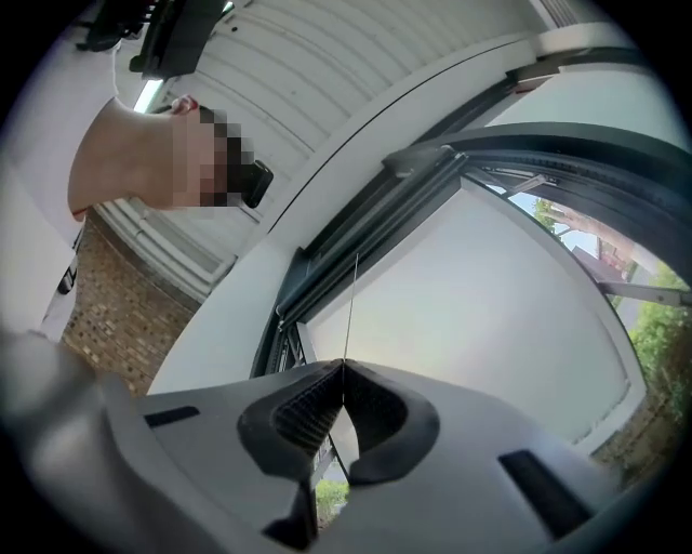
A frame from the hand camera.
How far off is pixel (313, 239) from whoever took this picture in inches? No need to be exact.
Its depth is about 49 in.
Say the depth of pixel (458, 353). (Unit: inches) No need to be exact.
The depth is 13 in.
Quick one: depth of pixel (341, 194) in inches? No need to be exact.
43 in.
